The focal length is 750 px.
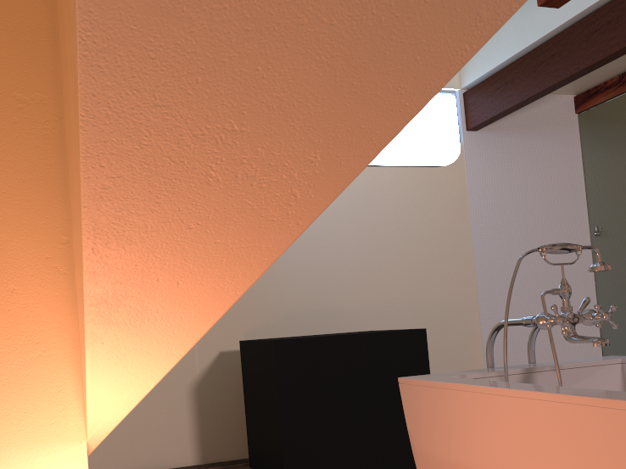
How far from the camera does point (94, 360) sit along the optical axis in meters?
1.42

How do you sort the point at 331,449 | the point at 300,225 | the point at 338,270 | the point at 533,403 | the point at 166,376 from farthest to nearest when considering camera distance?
the point at 338,270 > the point at 166,376 > the point at 331,449 > the point at 533,403 > the point at 300,225

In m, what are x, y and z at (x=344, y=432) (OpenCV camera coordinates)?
(0.17, 1.04, 3.87)

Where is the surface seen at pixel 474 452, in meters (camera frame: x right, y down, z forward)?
(0.40, 0.54, 1.81)

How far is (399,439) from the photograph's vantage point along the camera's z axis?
13.0ft

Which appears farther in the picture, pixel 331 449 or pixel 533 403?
pixel 331 449

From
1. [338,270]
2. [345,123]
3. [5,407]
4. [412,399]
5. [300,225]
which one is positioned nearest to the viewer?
[345,123]

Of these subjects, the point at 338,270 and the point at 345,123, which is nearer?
the point at 345,123

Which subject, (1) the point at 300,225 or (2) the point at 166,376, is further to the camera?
(2) the point at 166,376

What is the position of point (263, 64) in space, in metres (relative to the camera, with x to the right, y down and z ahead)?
(-0.06, -0.20, 0.93)

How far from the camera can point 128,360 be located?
4.75 feet

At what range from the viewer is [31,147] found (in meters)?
1.77

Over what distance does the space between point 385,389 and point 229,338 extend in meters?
1.30

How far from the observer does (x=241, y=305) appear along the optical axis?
194 inches

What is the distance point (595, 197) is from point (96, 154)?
5424 millimetres

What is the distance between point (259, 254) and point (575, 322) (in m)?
1.18

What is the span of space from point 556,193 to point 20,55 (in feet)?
15.6

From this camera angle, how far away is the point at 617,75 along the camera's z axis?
560cm

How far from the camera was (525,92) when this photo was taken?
495 cm

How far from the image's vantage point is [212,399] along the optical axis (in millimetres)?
4780

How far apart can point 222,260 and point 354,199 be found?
4.09m

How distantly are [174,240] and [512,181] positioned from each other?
16.1 ft

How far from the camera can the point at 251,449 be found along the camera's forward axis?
14.5ft
